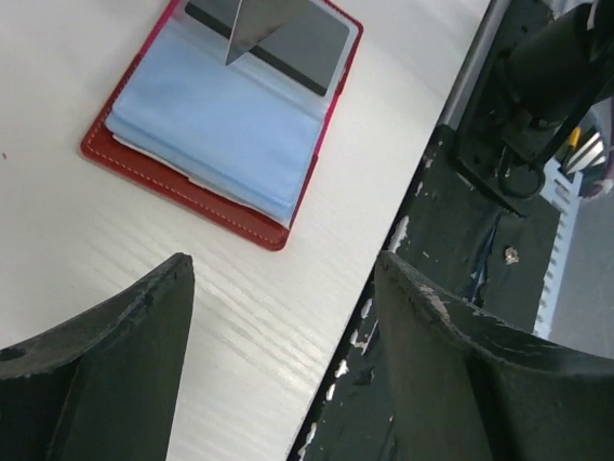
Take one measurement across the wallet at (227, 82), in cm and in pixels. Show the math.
Actual span: about 10.0 cm
Endpoints: (145, 41), (323, 131)
Apparent span = sqrt((323 - 145)^2 + (131 - 41)^2) = 199 px
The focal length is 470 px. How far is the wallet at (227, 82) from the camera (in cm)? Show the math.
Distance from the camera = focal length * actual span / apparent span = 470 * 10.0 / 199 = 23.6 cm
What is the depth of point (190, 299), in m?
0.141
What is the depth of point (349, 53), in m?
0.277
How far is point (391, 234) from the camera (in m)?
0.268
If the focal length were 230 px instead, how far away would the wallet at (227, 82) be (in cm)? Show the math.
Distance from the camera = focal length * actual span / apparent span = 230 * 10.0 / 199 = 11.6 cm
